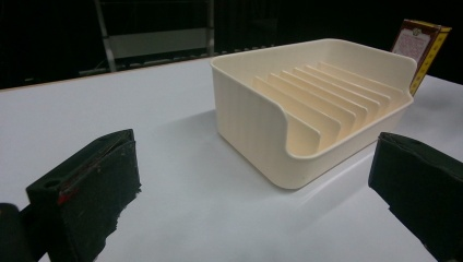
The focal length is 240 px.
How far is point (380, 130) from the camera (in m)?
0.28
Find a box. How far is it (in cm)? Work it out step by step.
Location: (420, 49)
Edge pixels: (395, 41), (431, 61)
Size in the image = √((431 - 395)² + (61 - 41)²) = 41 px
Physical size ≈ 5.9 cm
Depth = focal length × physical size / size in the image = 240 × 5.9 / 41 = 34.5 cm
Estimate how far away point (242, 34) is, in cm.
206.9
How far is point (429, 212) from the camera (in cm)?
6.8
